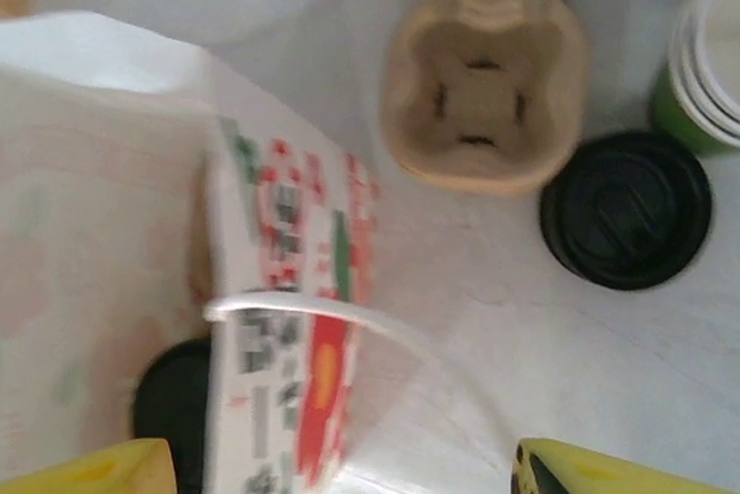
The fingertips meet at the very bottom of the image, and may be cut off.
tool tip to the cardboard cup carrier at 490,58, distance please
Approx. 31.3 cm.
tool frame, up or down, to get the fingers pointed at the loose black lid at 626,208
Down.
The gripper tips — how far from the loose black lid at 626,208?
Approx. 31.5 cm.
